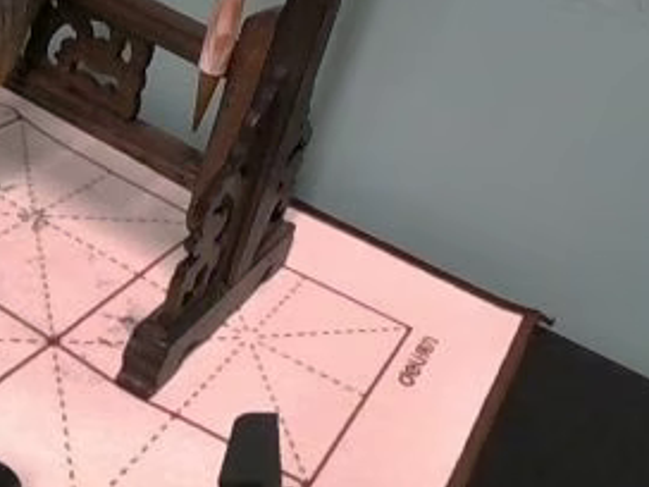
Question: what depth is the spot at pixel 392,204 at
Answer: Close to 43.9 cm.

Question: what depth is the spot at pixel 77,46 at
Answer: Close to 34.0 cm.

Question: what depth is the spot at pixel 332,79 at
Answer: Close to 42.5 cm.

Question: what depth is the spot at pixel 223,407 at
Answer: Close to 32.7 cm.

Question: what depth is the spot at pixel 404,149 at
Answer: Close to 42.6 cm.

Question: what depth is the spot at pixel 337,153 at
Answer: Close to 43.8 cm.

